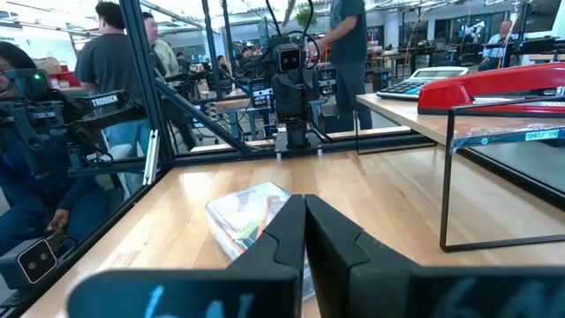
> What's the distance from my viewpoint to the surface at (x=457, y=79)? I need it in cm. Round it. Format: JSON
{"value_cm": 40}
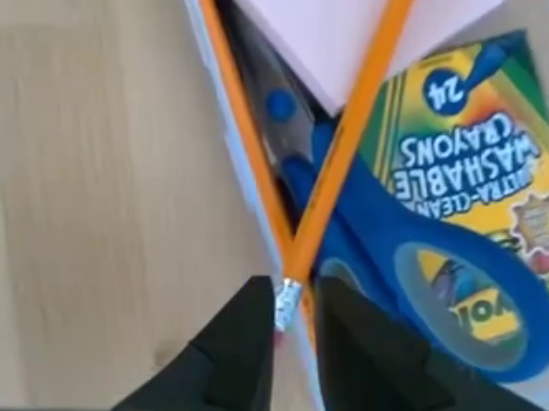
> What's the distance from my viewpoint to the surface at (x=227, y=137)? I need it in cm. Round it. Format: JSON
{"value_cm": 20}
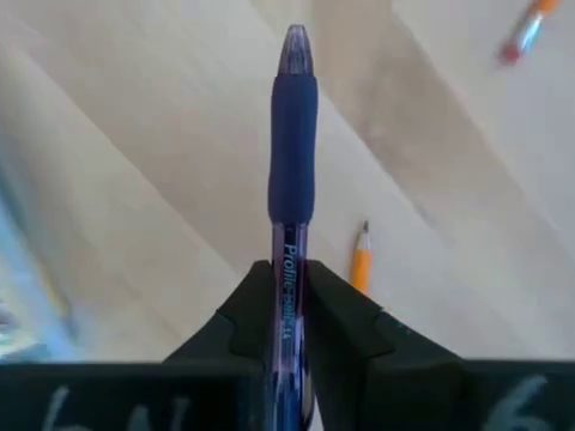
> What's the distance from my viewpoint to the surface at (x=70, y=281)? I need it in cm. Round it. Format: JSON
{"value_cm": 20}
